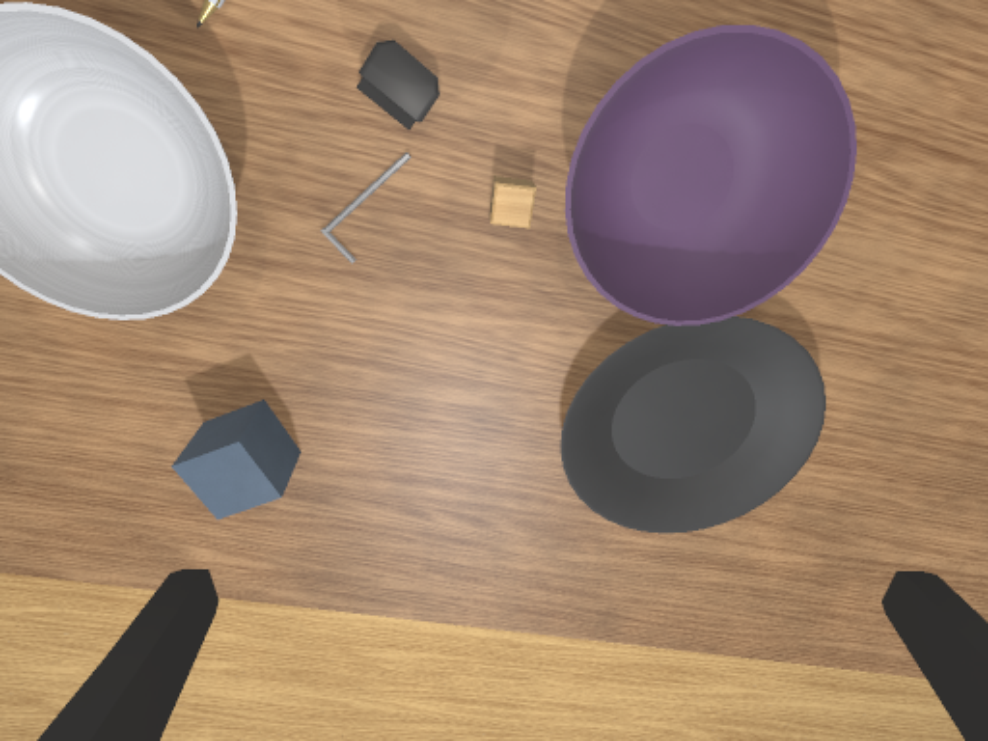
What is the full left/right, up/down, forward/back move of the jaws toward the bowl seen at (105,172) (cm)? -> left 22.2 cm, up 2.0 cm, forward 26.4 cm
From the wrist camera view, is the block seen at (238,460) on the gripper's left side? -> yes
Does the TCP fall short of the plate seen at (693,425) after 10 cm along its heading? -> yes
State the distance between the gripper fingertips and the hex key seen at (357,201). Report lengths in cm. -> 28.3 cm
